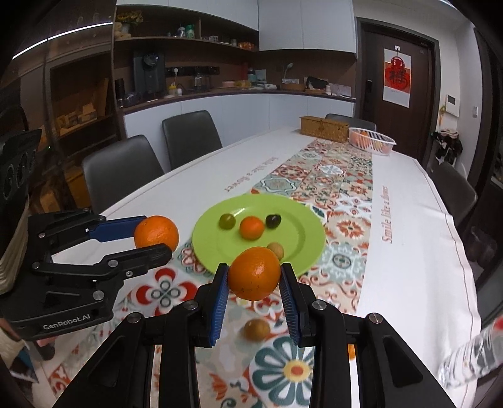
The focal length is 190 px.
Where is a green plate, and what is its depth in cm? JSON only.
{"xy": [301, 231], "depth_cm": 32.7}
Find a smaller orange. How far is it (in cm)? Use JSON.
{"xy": [252, 227], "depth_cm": 30.8}
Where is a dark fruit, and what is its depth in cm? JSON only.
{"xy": [273, 220], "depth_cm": 33.2}
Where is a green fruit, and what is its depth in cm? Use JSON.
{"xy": [228, 221], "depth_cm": 33.5}
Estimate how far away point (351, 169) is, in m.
0.589
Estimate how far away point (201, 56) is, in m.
1.325
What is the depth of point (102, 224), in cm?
12.8
